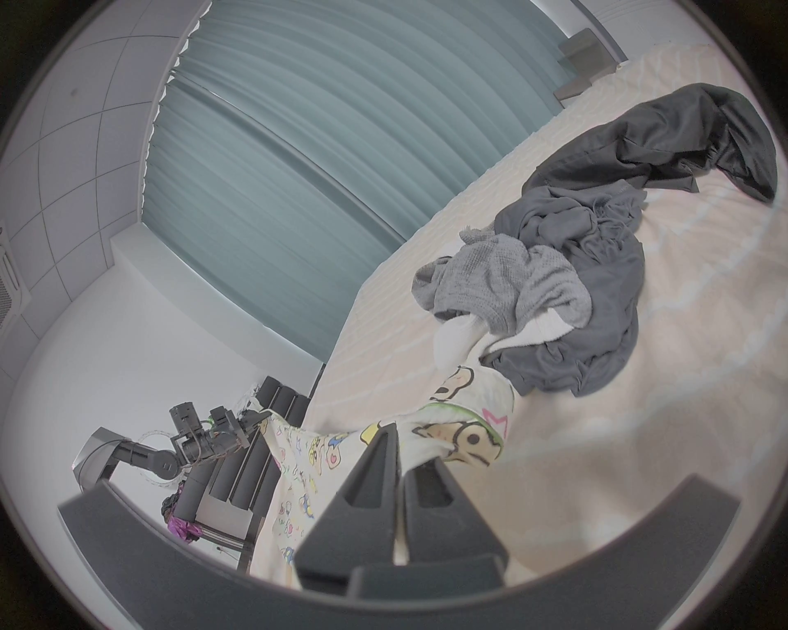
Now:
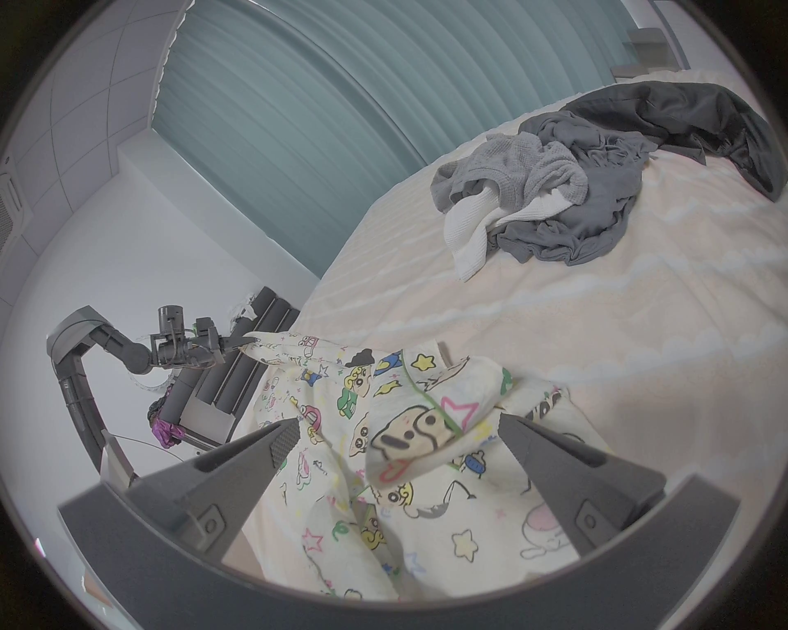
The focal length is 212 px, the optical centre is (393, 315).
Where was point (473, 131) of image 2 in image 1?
[441, 197]
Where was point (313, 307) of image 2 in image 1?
[317, 415]
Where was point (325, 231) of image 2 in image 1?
[320, 315]
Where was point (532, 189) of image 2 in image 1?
[526, 314]
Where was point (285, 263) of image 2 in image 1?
[285, 350]
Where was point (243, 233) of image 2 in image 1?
[240, 325]
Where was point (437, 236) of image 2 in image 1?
[428, 345]
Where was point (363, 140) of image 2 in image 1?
[341, 225]
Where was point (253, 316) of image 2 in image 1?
[259, 409]
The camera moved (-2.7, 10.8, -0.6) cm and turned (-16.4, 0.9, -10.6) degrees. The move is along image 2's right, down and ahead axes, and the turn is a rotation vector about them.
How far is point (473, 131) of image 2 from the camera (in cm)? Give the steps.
Match in image 1: (441, 197)
Lens distortion: too large to triangulate
Depth by eye: about 92.1 cm
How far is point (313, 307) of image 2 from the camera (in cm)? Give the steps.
Match in image 1: (317, 415)
Lens distortion: too large to triangulate
Depth by eye: about 66.0 cm
